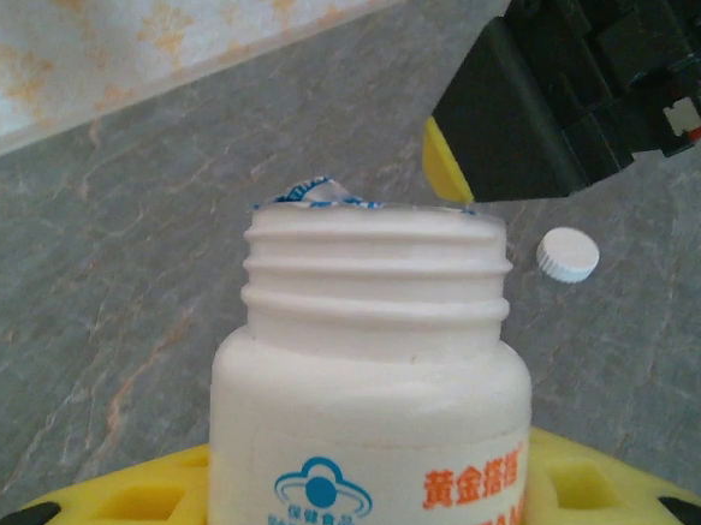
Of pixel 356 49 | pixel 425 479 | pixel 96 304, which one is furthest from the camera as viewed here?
pixel 356 49

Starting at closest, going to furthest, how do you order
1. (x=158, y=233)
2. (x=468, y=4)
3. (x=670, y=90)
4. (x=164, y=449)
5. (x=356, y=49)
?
(x=670, y=90) → (x=164, y=449) → (x=158, y=233) → (x=356, y=49) → (x=468, y=4)

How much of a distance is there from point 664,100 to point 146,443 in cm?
29.0

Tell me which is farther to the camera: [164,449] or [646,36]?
[164,449]

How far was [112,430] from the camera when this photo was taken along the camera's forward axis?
26.8 centimetres

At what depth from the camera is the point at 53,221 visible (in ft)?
1.185

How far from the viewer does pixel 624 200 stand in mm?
401

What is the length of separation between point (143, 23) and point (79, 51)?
0.065m

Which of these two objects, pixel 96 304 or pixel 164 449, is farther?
pixel 96 304

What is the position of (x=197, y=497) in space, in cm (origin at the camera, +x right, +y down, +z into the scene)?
(-2.2, 3.4, 6.7)

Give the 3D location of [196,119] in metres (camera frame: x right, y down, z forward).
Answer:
(-0.144, -0.134, 0.444)

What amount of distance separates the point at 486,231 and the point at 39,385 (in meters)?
0.314

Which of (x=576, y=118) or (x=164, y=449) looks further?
(x=164, y=449)

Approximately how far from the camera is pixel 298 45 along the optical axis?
53.1 centimetres

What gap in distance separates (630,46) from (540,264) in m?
0.241

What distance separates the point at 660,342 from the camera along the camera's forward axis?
0.318 metres

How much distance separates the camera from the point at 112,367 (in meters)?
0.292

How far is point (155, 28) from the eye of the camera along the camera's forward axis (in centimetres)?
46.7

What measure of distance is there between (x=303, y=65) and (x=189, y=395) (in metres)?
0.371

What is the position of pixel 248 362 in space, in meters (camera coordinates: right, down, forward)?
(-0.013, 0.013, 0.060)

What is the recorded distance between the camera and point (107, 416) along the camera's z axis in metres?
0.274

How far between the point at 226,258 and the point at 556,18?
0.872ft

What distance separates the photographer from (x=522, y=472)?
62mm
